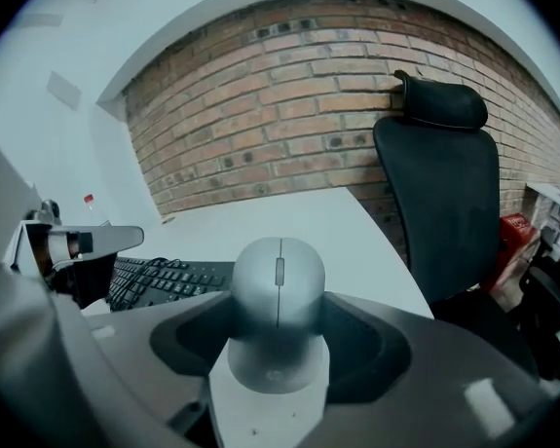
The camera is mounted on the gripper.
depth of the black keyboard at 166,276 (inches) ... 7.4
depth of the grey mouse at 278,280 (inches) ... 3.2
depth of the surface at 179,146 (inches) ... 18.7
depth of the surface at 255,181 (inches) ... 19.9
depth of the surface at 267,232 (inches) ... 12.2
depth of the surface at 206,140 (inches) ... 17.9
3D dist the black keyboard at 166,276 to the grey mouse at 278,280 (inches) ... 8.4
nearest to cam (the surface at 229,305|the surface at 226,102) ... surface at 229,305
